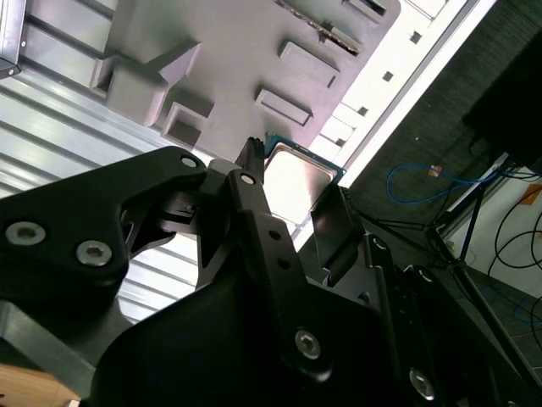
Measured from the camera, the plate at pixel [238, 59] is 0.310 metres away.
The cpu at pixel [298, 174] lies at roughly 0.160 metres from the camera.
The distance between the camera and the point at [64, 118] comes out to 0.348 metres.
When the point at [383, 57] and the point at [504, 19] are compared by camera distance, the farther is the point at [504, 19].
As for the point at [375, 187] and the point at [434, 267], the farther away is the point at [434, 267].
Between the point at [520, 131] and the point at [112, 113], the one more in the foreground is the point at [112, 113].
